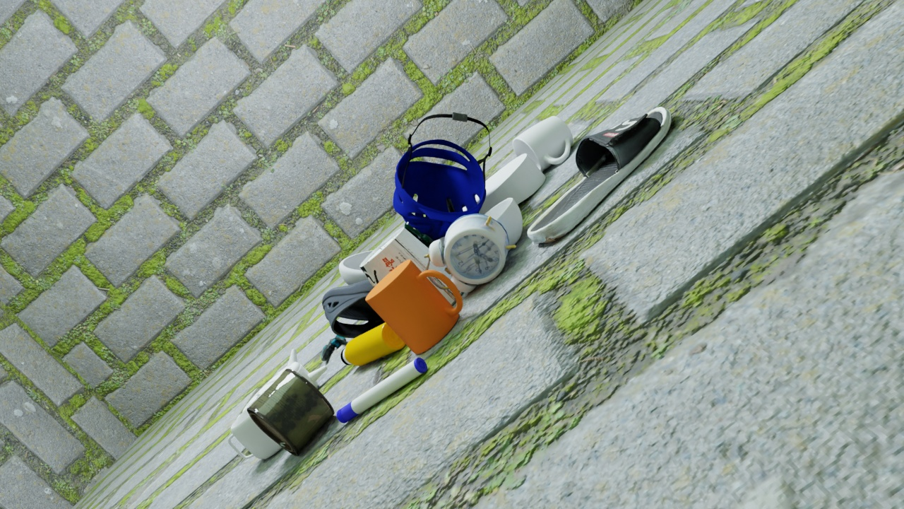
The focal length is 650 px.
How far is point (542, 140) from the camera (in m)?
1.169
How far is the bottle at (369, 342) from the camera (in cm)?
95.8
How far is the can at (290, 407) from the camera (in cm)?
86.1
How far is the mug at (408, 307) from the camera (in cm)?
82.3
